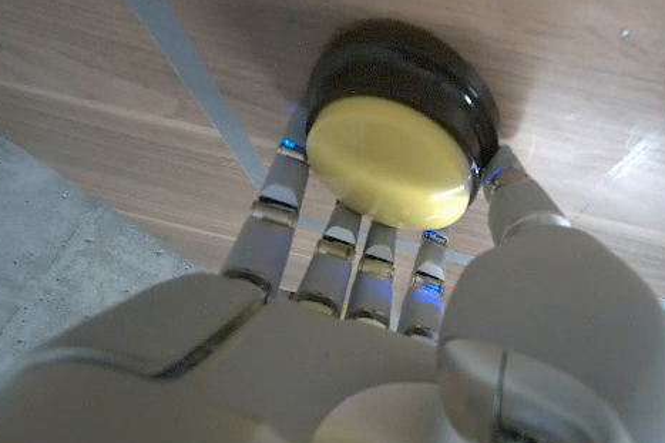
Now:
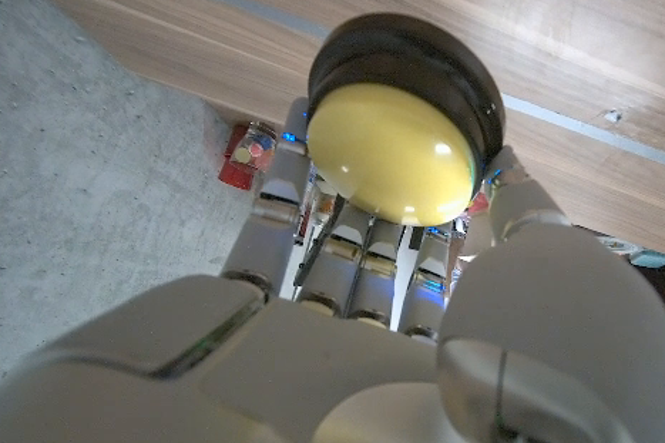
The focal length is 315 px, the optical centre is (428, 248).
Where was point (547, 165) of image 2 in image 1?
out of view
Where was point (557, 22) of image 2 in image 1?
out of view
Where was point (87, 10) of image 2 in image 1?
[171, 233]
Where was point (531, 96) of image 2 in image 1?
out of view
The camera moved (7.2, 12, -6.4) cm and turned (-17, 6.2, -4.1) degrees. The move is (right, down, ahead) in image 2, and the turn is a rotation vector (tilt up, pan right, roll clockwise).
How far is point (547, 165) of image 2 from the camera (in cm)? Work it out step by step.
In image 1: out of view, so can't triangulate
Depth ~ 44.4 cm
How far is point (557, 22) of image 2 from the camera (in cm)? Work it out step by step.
In image 1: out of view, so can't triangulate
Depth ~ 24.1 cm
